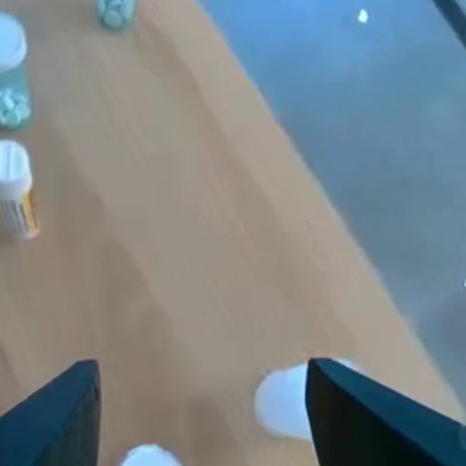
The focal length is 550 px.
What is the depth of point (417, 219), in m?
1.456
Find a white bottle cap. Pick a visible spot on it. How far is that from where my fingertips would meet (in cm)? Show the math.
Where the fingertips would meet: at (213, 382), depth ~ 10.9 cm
White bottle cap: at (7, 168), depth ~ 21.5 cm
Ahead = object depth - fingertip depth = 21.5 - 10.9 = 10.6 cm
Right of the fingertips ~ -7.0 cm
Down from the fingertips ~ -6.5 cm
Total distance = sqrt(ahead**2 + right**2 + down**2) = sqrt(10.6**2 + (-7.0)**2 + (-6.5)**2) = 14.3 cm
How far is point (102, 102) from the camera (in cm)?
30.9
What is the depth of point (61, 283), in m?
0.280
